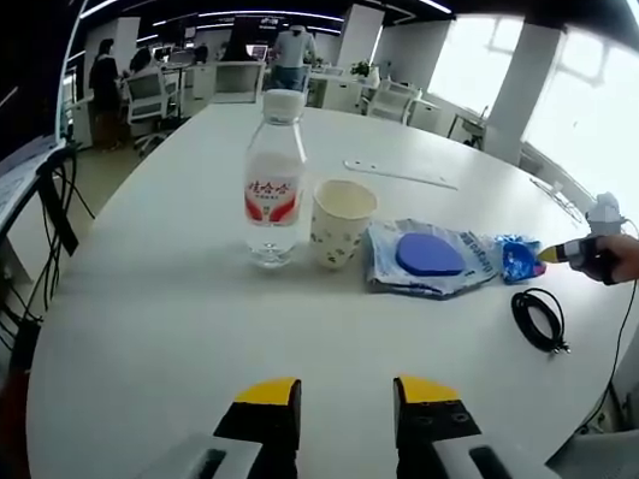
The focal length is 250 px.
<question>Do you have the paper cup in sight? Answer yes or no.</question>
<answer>Yes.</answer>
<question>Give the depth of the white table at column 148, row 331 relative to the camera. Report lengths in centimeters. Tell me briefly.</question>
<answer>The depth is 17.4 centimetres.</answer>
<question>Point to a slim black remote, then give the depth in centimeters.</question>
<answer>I can't find the slim black remote in this picture.</answer>
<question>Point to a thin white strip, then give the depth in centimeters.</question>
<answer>column 397, row 175, 52.0 centimetres</answer>
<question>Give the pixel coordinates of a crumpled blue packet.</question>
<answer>column 516, row 256</answer>
